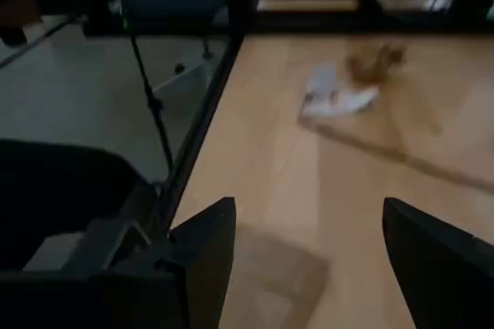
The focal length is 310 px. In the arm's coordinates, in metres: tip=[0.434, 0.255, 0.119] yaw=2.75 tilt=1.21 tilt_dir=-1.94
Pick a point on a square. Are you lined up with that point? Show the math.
Square: pixel (273, 277)
Where the gripper would land if lowered straight down: below the image
Offset right in the image ≈ -0.021 m
Offset up in the image ≈ 0.039 m
Image right, in the arm's axes = (cos(yaw), sin(yaw)) = (cos(2.75), sin(2.75)) = (-0.924, 0.382)
Image up, in the arm's axes = (-sin(yaw), cos(yaw)) = (-0.382, -0.924)
Move = offset right × image right + offset up × image up = -0.021 × (-0.924, 0.382) + 0.039 × (-0.382, -0.924) = (0.005, -0.044) m
New position = tip + move = (0.434, 0.255) + (0.005, -0.044) = (0.439, 0.211) m
Length of the move = √(0.005² + (-0.044)²) = 0.044 m
Lined up (within 0.02 m)? 0.044 ≥ 0.02, so no
